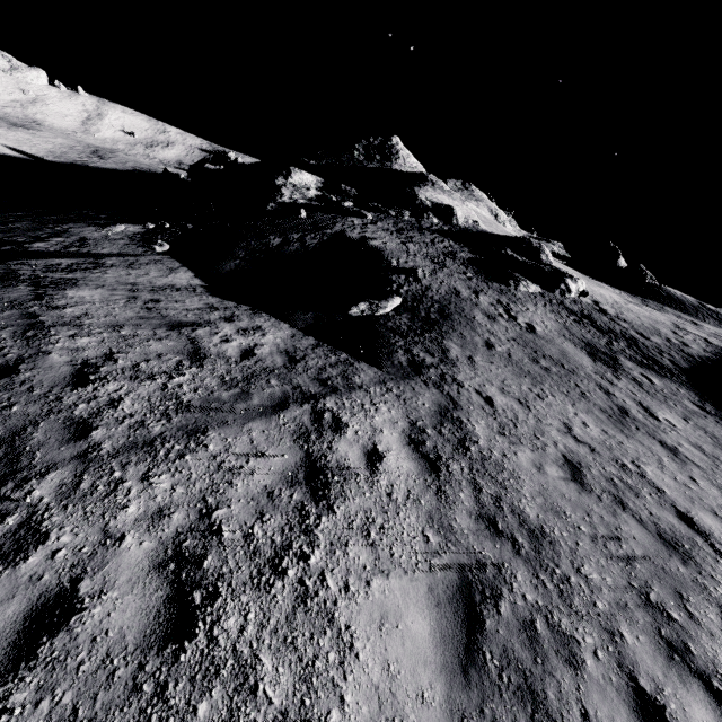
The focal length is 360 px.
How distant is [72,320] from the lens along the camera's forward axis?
292 inches

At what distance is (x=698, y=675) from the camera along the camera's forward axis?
412 cm

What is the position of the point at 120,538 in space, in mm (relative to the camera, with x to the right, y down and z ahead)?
(-2486, 1834, 3727)

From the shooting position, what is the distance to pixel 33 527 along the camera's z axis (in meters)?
3.61

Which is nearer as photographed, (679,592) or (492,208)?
(679,592)

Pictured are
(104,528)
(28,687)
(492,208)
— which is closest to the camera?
(28,687)

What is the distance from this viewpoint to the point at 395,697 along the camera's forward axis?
333 centimetres

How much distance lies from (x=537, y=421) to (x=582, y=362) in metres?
6.20

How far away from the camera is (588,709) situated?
3621 mm

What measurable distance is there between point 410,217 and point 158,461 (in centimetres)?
3014

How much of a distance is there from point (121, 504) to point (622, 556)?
6.81 meters

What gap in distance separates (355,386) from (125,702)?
5.69m

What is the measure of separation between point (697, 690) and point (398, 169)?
49101 mm

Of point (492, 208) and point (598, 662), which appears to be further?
point (492, 208)

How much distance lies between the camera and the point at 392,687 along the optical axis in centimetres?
339

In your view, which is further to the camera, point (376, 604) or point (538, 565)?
point (538, 565)

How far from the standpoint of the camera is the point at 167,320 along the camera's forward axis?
29.1ft

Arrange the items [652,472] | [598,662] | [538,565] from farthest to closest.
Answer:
1. [652,472]
2. [538,565]
3. [598,662]

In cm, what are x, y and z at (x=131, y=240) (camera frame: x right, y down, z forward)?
(-1075, -563, 1691)

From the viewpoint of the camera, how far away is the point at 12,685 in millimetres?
2709

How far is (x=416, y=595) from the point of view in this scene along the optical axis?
13.9ft

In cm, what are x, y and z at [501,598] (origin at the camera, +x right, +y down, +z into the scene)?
(172, 291, 443)

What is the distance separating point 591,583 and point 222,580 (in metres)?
4.73
